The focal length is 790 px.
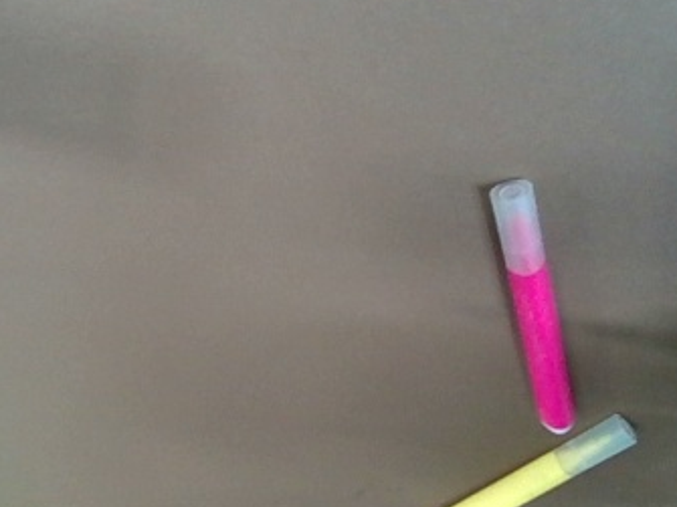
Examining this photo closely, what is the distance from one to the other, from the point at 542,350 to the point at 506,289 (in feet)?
0.104

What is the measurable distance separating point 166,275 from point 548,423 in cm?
18.5

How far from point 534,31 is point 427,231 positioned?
85mm

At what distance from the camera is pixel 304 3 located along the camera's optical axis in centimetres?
26.1

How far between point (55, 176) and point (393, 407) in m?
0.185

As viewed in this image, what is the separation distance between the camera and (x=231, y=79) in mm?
276

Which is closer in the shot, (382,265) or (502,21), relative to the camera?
(502,21)

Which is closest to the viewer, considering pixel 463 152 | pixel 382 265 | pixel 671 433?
pixel 463 152

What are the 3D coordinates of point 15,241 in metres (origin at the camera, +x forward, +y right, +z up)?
(0.313, -0.134, 0.005)

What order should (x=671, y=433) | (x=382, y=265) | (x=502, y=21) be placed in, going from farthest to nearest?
(x=671, y=433)
(x=382, y=265)
(x=502, y=21)

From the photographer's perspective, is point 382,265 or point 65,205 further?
point 382,265

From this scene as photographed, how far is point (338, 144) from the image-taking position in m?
0.291

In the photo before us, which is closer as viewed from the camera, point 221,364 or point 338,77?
point 338,77

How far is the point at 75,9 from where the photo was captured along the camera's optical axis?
0.259 m

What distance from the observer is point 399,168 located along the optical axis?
0.298 meters

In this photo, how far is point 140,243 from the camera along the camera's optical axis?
0.315 meters

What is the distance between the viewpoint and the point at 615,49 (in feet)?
0.897

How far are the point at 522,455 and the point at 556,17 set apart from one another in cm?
21.6

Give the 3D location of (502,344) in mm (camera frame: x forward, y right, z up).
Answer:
(350, 71, -40)

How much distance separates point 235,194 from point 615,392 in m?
0.196

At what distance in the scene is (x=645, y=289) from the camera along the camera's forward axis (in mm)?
333

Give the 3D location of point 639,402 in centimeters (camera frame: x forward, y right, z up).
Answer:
(37.0, 13.7, -6.9)

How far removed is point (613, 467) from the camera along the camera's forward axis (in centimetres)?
39.5
